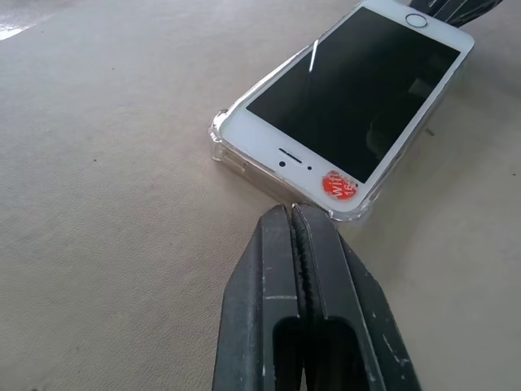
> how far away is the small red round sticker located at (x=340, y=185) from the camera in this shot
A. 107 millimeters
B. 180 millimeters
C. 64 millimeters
A
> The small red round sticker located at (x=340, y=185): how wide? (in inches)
0.5 inches
